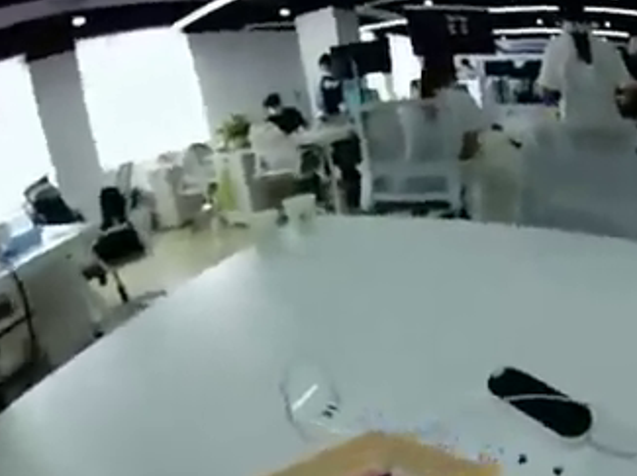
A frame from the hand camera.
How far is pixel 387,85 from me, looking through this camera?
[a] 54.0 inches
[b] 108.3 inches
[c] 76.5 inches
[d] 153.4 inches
d
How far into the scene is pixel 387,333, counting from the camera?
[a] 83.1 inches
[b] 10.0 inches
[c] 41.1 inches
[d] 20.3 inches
d
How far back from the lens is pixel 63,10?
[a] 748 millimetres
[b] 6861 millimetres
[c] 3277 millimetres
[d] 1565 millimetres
c
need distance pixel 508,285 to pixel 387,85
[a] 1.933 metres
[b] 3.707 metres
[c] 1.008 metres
b
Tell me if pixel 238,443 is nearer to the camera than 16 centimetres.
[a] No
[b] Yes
a
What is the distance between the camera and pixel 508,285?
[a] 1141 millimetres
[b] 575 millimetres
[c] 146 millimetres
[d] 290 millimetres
b
